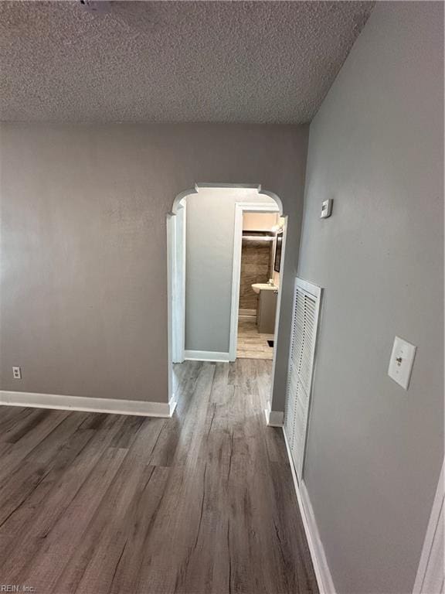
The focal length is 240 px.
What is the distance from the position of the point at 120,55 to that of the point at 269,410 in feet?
8.69

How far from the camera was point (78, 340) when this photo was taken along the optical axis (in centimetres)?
221

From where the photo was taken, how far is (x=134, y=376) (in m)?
2.24

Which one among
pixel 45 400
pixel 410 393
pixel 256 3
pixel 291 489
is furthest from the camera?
pixel 45 400

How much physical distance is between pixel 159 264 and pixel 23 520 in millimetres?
1767

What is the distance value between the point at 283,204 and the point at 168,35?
3.89 ft

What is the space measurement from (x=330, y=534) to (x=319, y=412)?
0.49m

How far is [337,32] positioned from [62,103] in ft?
5.53

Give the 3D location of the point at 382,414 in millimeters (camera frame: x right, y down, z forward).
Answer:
(497, 367, 757)

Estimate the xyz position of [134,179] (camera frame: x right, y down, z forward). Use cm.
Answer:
(-70, -94, 193)

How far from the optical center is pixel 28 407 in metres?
2.32

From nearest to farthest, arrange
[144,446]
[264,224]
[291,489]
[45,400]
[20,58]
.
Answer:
[20,58]
[291,489]
[144,446]
[45,400]
[264,224]

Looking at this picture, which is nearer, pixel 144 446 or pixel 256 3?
pixel 256 3

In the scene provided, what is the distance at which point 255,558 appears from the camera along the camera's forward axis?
122cm

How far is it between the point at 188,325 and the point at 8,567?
2.54 metres

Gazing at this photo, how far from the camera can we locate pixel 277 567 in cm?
119

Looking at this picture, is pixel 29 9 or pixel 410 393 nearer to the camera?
pixel 410 393

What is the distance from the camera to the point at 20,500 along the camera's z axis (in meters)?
1.46

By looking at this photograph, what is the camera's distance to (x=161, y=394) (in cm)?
226

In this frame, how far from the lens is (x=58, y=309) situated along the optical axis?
2.18 meters

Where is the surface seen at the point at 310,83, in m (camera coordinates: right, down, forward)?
(0.49, -1.19, 1.35)

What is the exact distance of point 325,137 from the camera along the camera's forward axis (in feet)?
4.70
